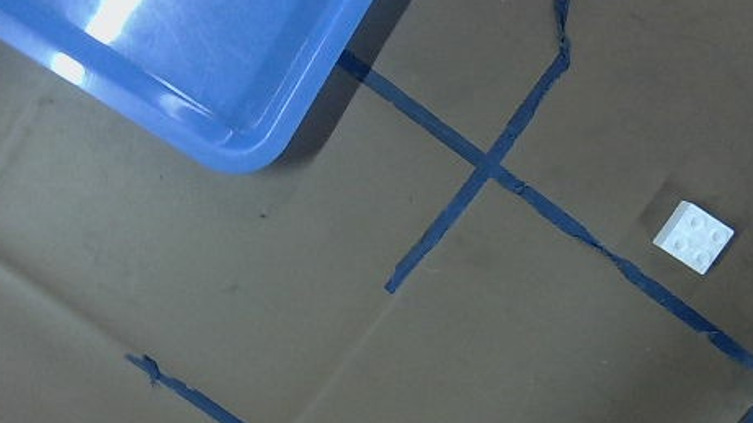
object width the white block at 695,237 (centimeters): 3.6
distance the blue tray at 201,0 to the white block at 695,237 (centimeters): 32.6
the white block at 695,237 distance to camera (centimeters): 45.2
